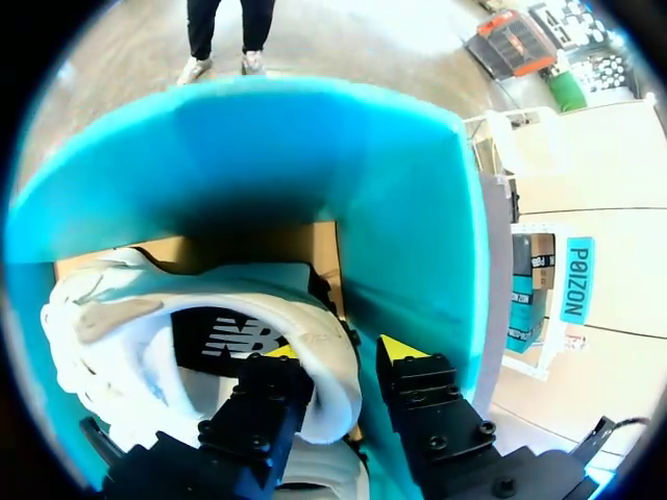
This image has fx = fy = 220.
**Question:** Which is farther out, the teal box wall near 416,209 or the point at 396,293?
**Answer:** the point at 396,293

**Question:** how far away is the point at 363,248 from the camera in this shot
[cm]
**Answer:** 14.0 centimeters

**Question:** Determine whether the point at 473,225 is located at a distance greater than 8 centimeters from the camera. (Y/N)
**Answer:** N

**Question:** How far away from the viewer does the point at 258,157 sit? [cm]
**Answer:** 6.5 centimeters

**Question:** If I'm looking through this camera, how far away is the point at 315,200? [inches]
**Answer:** 4.7 inches

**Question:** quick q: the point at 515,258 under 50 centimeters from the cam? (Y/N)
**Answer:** N

